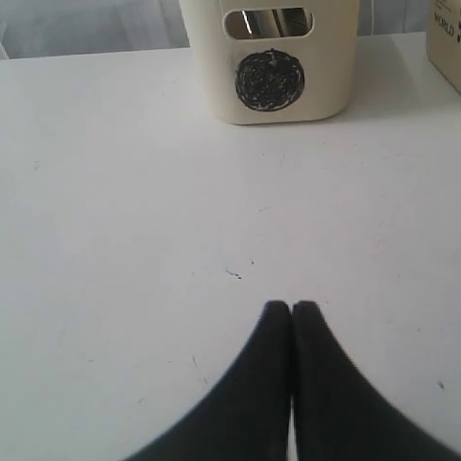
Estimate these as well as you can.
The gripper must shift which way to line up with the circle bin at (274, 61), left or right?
Left.
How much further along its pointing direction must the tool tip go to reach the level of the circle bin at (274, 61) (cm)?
Roughly 35.9 centimeters.
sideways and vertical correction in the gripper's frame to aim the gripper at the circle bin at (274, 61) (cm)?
Left: 1.2 centimeters, then up: 4.6 centimeters.
